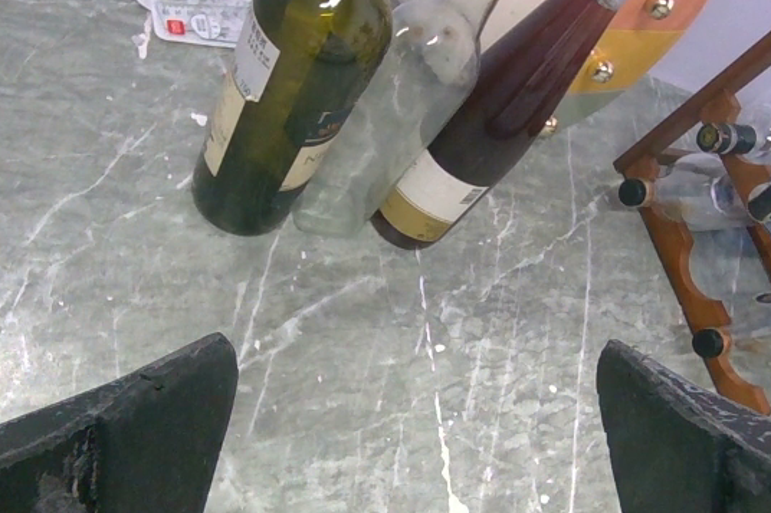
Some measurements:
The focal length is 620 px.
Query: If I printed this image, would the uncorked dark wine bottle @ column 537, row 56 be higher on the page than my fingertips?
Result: Yes.
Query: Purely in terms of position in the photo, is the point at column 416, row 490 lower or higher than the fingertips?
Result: In the photo, the point at column 416, row 490 appears lower than the fingertips.
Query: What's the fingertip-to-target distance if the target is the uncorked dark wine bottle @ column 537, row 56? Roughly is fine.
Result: Distance is 27 centimeters.
